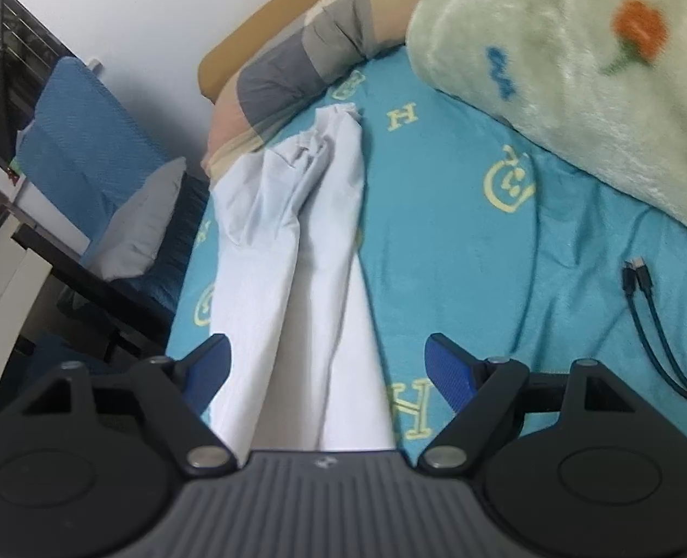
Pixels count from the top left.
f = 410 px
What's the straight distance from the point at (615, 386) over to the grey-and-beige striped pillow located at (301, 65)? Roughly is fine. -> 715 mm
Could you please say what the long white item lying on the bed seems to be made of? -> Soft woven or knitted fabric
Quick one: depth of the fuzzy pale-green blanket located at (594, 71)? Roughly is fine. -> 213 mm
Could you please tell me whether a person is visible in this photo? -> No, there is no person visible in this photo.
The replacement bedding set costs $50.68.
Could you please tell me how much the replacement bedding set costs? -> The replacement bedding set costs $50.68.
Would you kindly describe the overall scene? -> The photo looks over a bed with a teal, yellow-patterned cover, on which a long piece of white cloth is laid out. A fluffy pale blanket, a multicoloured pillow and a dark cable are also on the bed, and a blue-covered seat with a cushion stands beside it. The dark gripper holding the camera fills the bottom edge.
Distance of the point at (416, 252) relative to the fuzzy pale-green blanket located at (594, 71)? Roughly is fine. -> 210 mm
